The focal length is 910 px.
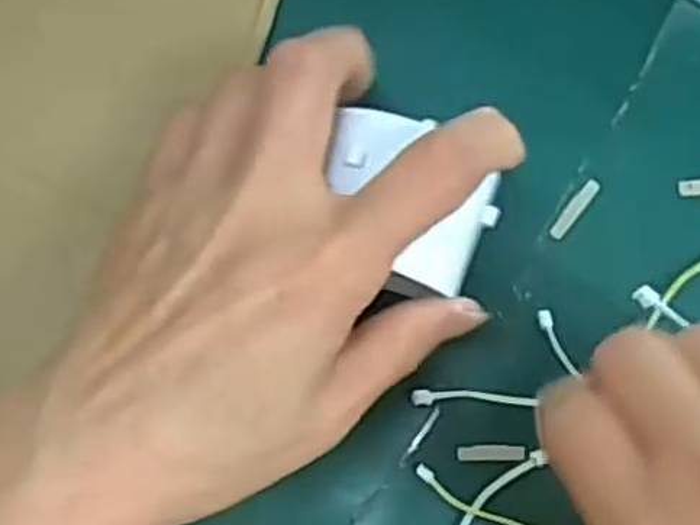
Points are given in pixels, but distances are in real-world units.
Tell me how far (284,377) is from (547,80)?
0.134 m

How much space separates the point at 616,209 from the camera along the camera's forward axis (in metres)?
0.281

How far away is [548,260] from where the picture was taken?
0.280 m

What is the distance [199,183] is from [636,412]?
113 mm

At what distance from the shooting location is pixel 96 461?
0.643 ft

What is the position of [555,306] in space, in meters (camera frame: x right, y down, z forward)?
(0.059, 0.014, 0.277)

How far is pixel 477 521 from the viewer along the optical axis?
267 millimetres

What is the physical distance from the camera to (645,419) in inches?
7.79

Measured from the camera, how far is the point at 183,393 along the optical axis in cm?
19.9

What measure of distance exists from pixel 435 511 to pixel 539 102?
0.410 ft

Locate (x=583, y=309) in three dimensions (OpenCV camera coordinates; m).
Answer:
(0.067, 0.015, 0.276)

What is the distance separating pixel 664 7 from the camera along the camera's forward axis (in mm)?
289

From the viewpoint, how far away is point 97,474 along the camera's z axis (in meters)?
0.196

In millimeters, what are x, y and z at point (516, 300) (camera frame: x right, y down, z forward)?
(48, 13, 278)

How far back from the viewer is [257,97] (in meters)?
0.222

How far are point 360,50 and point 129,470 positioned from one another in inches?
4.69

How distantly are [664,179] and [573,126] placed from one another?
3.0cm
